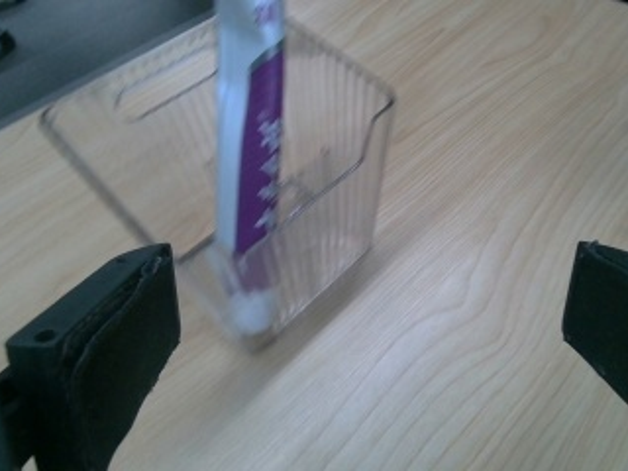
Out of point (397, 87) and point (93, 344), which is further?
point (397, 87)

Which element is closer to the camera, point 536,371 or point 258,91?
point 258,91

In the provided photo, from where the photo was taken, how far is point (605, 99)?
31.0 centimetres

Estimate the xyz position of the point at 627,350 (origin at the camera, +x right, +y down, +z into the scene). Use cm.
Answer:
(5.6, 2.1, 7.4)

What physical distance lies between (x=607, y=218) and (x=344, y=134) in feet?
0.568

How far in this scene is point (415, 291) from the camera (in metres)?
0.236

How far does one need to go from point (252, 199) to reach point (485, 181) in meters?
0.164

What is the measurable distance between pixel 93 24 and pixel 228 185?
1799 mm

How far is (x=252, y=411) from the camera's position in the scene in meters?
0.207

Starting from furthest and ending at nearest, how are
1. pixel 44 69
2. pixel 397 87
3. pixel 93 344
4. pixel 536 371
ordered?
pixel 44 69 → pixel 397 87 → pixel 536 371 → pixel 93 344

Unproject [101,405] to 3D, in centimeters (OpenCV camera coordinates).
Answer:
(-3.2, 2.6, 6.5)

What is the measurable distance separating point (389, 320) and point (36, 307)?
0.663ft

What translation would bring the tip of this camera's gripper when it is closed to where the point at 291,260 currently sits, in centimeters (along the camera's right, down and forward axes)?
(-2.2, 0.3, 6.9)

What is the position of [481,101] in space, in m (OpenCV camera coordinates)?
(0.127, -0.102, 0.318)

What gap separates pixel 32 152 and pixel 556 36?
43.5 cm

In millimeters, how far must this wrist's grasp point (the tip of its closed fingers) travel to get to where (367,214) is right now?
107

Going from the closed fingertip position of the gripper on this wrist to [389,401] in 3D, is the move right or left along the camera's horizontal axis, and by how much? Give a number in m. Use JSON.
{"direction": "right", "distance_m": 0.024}

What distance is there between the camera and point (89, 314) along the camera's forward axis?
0.064m

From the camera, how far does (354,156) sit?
8.49 inches

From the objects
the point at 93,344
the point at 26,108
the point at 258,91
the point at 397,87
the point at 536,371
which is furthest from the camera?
the point at 26,108

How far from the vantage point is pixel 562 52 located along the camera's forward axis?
0.345 meters

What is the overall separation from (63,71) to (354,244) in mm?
1601

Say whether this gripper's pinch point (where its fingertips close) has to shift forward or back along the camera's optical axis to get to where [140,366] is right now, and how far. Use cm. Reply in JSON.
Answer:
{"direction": "back", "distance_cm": 3.7}

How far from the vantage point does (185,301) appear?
0.243 meters

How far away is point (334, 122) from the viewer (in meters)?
0.211

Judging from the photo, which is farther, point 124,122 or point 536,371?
point 536,371

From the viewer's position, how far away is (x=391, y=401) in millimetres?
204
